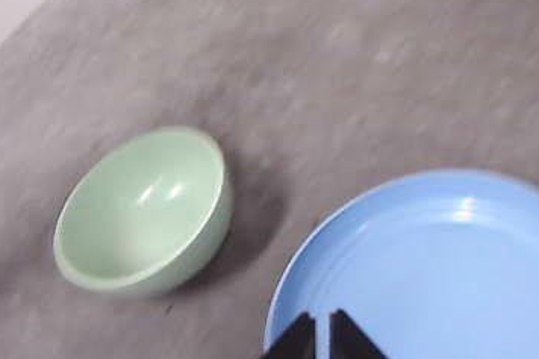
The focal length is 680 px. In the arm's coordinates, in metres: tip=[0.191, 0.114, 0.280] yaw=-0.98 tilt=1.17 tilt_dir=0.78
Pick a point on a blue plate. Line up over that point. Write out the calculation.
Blue plate: pixel (483, 287)
Going straight down, the gripper lands: below the image
Offset right in the image: about -0.002 m
Offset up in the image: about 0.165 m
Image right, in the arm's axes = (cos(yaw), sin(yaw)) = (cos(-0.98), sin(-0.98)) = (0.557, -0.830)
Image up, in the arm's axes = (-sin(yaw), cos(yaw)) = (0.830, 0.557)
Move = offset right * image right + offset up * image up = -0.002 * (0.557, -0.830) + 0.165 * (0.830, 0.557) = (0.136, 0.094) m
Target = tip + move = (0.191, 0.114) + (0.136, 0.094) = (0.327, 0.208) m
Length of the move = sqrt(0.136^2 + 0.094^2) = 0.165 m
Lined up before moving (within 0.02 m)? 0.165 >= 0.02, so no
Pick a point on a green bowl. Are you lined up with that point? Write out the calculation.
Green bowl: pixel (144, 221)
Going straight down, the gripper lands: below the image
Offset right in the image: about -0.252 m
Offset up in the image: about 0.280 m
Image right, in the arm's axes = (cos(yaw), sin(yaw)) = (cos(-0.98), sin(-0.98)) = (0.557, -0.830)
Image up, in the arm's axes = (-sin(yaw), cos(yaw)) = (0.830, 0.557)
Move = offset right * image right + offset up * image up = -0.252 * (0.557, -0.830) + 0.280 * (0.830, 0.557) = (0.092, 0.365) m
Target = tip + move = (0.191, 0.114) + (0.092, 0.365) = (0.283, 0.479) m
Length of the move = sqrt(0.092^2 + 0.365^2) = 0.376 m
Lined up (within 0.02 m)? 0.376 >= 0.02, so no
